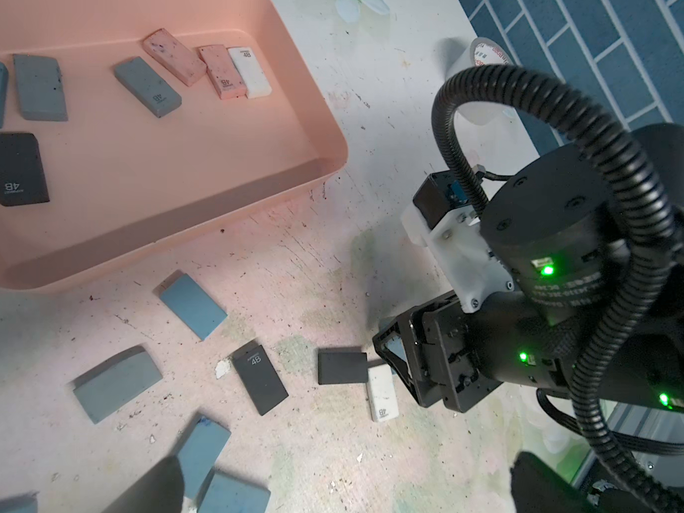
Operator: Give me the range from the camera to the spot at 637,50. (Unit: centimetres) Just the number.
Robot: 45.5
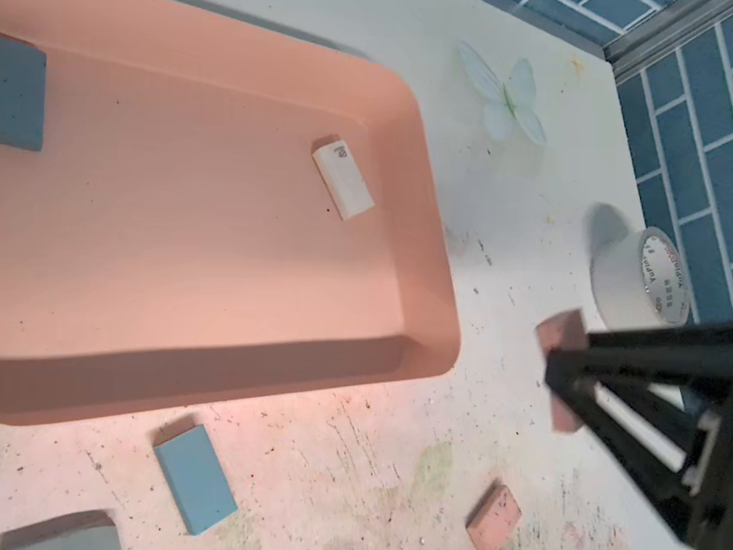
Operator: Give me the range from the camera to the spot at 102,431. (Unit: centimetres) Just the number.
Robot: 25.8
